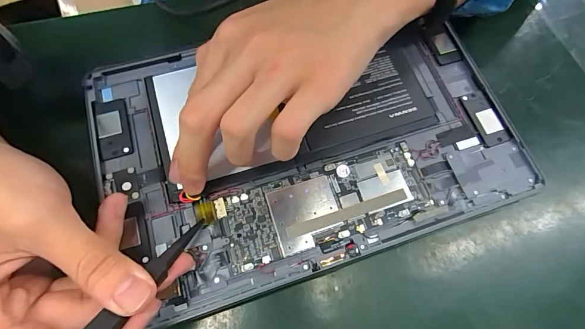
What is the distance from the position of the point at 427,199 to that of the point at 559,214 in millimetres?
104

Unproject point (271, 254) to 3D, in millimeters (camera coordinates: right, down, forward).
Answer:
(-11, 51, 193)

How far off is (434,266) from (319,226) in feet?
0.266

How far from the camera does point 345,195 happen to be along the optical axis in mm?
204

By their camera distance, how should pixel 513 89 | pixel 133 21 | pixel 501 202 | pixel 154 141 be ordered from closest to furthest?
pixel 501 202 → pixel 154 141 → pixel 513 89 → pixel 133 21

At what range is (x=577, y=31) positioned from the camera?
0.288 m

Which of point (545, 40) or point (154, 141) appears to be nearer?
point (154, 141)

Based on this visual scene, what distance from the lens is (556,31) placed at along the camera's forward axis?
289 millimetres

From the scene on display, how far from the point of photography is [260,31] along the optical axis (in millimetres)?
173

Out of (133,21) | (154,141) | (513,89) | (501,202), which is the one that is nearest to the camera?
(501,202)

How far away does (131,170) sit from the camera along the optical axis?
214 mm

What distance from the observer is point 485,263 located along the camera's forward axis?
0.700 feet

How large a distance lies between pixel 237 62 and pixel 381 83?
10.9 cm

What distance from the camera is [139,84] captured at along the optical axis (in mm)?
236

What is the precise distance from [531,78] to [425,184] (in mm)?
152

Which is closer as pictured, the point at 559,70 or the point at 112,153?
the point at 112,153

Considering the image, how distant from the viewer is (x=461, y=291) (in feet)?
0.682

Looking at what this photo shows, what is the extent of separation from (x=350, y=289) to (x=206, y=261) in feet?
0.288

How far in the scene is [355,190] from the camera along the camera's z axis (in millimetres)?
205

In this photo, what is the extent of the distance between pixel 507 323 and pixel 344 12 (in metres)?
0.207

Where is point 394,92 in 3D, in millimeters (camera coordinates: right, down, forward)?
(70, -49, 229)

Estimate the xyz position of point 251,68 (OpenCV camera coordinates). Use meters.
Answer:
(-0.020, -0.047, 0.168)
